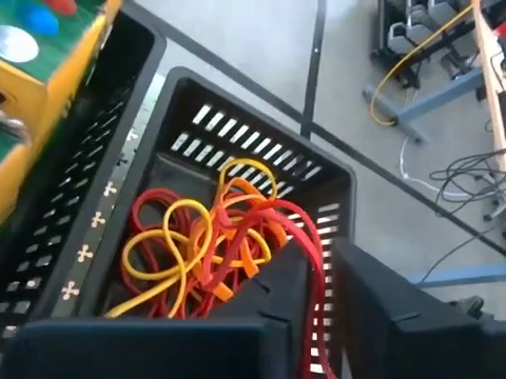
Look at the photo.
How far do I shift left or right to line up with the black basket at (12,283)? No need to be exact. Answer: 11 centimetres left
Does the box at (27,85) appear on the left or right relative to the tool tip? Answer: left
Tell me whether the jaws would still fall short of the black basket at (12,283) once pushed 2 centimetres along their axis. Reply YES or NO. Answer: NO
